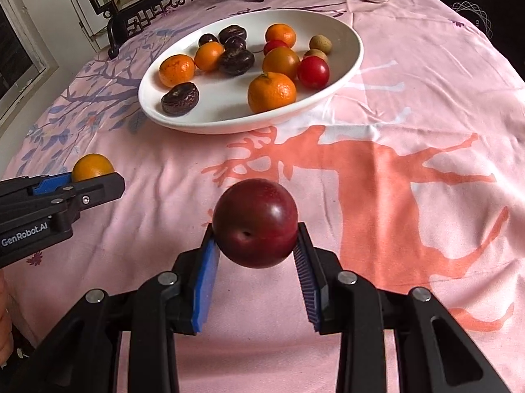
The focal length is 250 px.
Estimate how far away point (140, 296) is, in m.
0.066
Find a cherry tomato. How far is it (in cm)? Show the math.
Position in the image: (313, 73)
Edge pixels: (297, 67), (329, 77)
Apparent size = √((329 - 297)² + (77 - 67)²) = 34 px
Actual size ≈ 3.0 cm
Distance from the camera = focal length · actual size / apparent size = 250 · 3.0 / 34 = 22.1 cm
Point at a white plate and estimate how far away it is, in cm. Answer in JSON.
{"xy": [221, 110], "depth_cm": 24.3}
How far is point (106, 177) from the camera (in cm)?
14.8
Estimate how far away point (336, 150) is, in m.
0.191
